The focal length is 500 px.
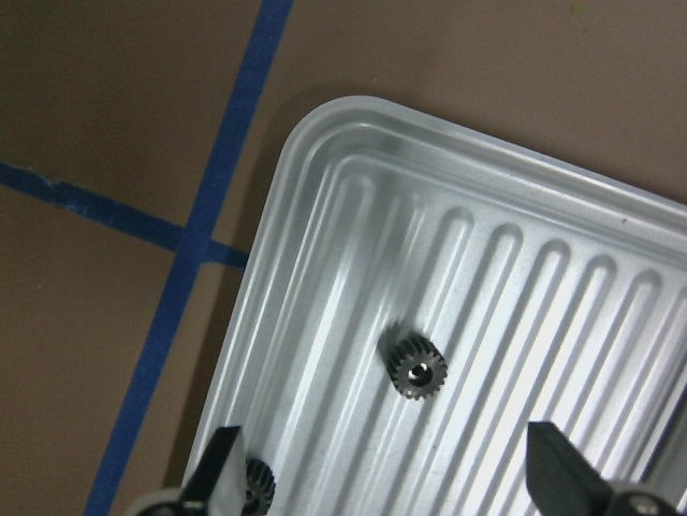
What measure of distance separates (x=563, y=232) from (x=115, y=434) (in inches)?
7.70

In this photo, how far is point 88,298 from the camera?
191mm

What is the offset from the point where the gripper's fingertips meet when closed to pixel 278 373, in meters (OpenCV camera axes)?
(-0.038, -0.012, 0.039)

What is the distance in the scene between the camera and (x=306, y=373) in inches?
7.85

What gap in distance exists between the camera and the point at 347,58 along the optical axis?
0.177 m

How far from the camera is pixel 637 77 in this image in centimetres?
18.2

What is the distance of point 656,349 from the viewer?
8.04 inches

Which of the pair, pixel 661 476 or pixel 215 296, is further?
pixel 661 476

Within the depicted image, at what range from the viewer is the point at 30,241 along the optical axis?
0.607ft

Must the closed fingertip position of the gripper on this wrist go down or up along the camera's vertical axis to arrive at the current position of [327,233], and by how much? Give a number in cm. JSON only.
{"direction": "up", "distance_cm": 6.7}

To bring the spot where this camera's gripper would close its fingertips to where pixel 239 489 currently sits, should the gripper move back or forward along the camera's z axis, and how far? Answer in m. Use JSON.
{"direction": "back", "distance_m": 0.019}

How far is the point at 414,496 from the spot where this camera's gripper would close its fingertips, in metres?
0.071

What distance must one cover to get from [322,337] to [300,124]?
81mm

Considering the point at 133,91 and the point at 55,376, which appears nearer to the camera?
the point at 133,91

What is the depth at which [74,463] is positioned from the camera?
205mm

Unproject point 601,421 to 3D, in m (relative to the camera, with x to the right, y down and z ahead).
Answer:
(0.108, 0.069, 0.210)

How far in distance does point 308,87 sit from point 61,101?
0.286 feet

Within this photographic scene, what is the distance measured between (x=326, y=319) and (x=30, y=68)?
13.8cm

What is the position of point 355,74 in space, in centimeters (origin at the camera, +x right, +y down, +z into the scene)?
(0.4, -6.5, 17.8)

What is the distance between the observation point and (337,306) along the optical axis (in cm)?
19.4

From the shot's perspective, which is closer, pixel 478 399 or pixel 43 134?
pixel 43 134

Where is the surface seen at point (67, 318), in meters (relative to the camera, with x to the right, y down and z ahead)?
(-0.107, 0.023, 0.192)

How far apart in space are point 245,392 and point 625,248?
16.0 cm

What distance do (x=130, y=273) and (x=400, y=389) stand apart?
112 mm

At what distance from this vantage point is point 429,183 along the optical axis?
18.5cm
